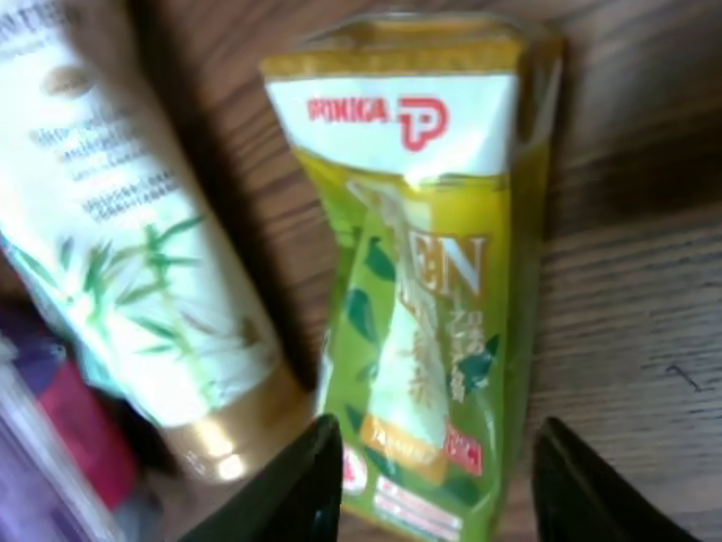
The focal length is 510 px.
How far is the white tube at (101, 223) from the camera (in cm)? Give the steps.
Physical size: about 5.8 cm
Edge pixels: (12, 264), (196, 180)
Size in pixels = sqrt((196 - 12)^2 + (264 - 180)^2) = 202 px
Distance = focal length * physical size / size in pixels = 510 * 5.8 / 202 = 14.6 cm
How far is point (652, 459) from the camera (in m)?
0.142
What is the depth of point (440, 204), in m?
0.093
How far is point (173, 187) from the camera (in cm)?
15.1
